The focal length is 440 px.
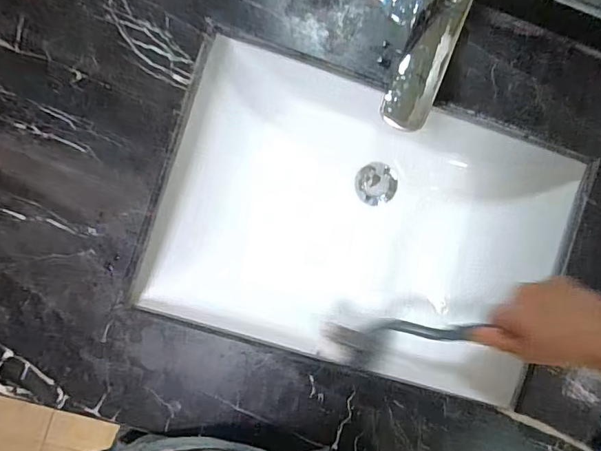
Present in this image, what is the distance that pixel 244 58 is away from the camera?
0.537 meters

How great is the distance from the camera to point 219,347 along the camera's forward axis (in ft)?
1.568

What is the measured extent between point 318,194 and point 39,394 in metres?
0.377

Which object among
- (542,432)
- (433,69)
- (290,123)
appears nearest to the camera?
(433,69)

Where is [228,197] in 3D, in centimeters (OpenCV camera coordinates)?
(-8.5, -3.4, 57.9)

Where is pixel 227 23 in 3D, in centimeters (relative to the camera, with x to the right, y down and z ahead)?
(-6.9, -20.3, 47.7)

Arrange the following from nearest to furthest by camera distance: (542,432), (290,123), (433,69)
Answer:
(433,69), (542,432), (290,123)

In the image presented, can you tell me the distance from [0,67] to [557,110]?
22.11 inches

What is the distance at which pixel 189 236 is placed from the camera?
1.817ft

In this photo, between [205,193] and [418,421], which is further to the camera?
[205,193]

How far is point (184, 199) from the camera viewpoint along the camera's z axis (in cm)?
54.4

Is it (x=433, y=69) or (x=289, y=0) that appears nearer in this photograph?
(x=433, y=69)

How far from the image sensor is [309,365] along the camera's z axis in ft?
1.533

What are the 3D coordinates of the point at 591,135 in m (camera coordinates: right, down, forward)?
(0.317, -0.100, 0.439)

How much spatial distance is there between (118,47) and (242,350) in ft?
1.068

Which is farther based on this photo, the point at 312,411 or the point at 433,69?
the point at 312,411

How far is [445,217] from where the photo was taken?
0.594 m

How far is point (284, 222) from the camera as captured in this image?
611 millimetres

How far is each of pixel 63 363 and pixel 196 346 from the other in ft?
0.424

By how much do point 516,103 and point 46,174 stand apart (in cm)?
48.4

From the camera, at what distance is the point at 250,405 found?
18.56 inches

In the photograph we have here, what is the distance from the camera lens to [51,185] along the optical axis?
0.489m

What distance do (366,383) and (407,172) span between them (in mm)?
296
